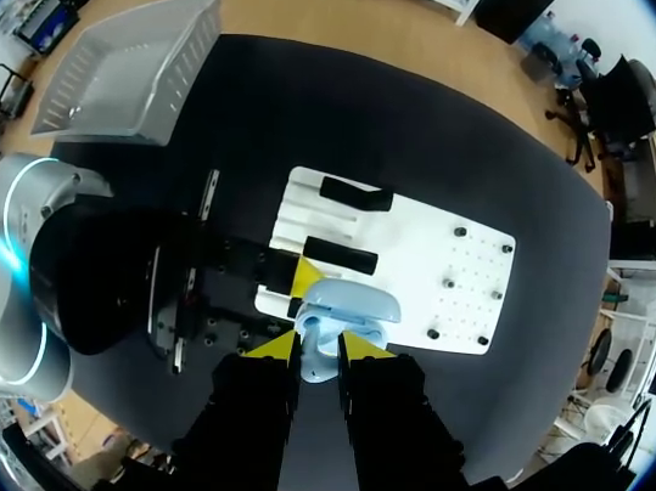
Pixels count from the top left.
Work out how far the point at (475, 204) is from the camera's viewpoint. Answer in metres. 0.279 metres
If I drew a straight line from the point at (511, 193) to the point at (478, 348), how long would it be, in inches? 8.3 inches
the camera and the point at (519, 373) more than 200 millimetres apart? Yes
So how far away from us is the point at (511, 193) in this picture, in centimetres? 28.2 centimetres
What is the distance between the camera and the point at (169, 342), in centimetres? 12.1 centimetres
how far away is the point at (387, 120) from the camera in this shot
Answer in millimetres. 274 millimetres
